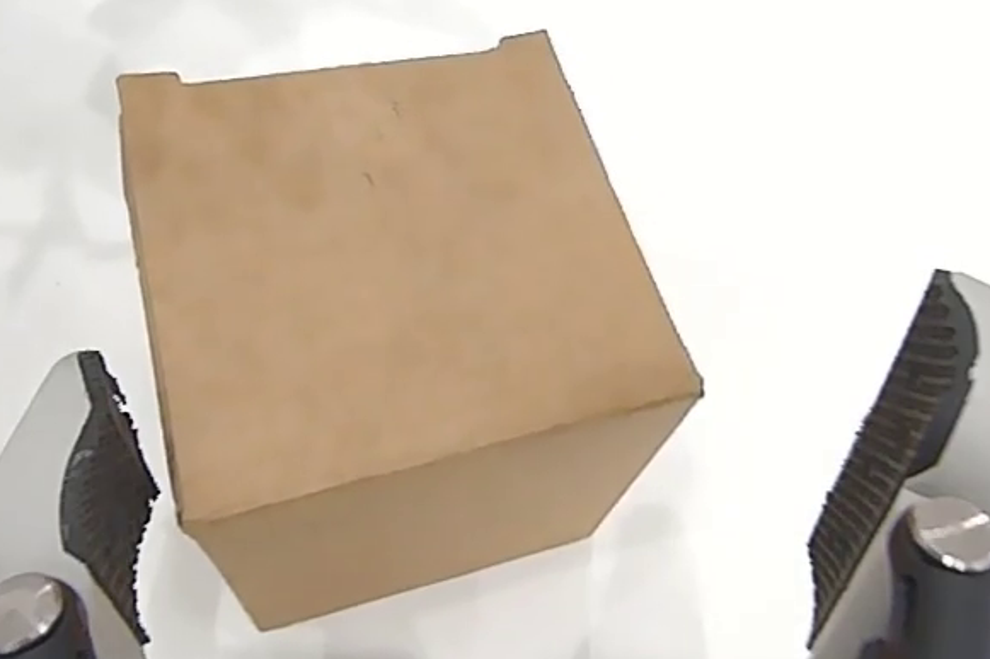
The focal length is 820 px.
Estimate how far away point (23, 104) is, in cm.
24.4
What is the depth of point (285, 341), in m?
0.12
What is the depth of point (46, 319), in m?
0.21
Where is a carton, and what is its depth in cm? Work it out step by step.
Location: (389, 295)
Edge pixels: (152, 359), (652, 281)
Span in the image = √((652 − 152)² + (359 − 281)²) = 506 px
Actual span ≈ 7.9 cm
Depth = focal length × actual span ÷ span in the image = 820 × 7.9 ÷ 506 = 12.8 cm
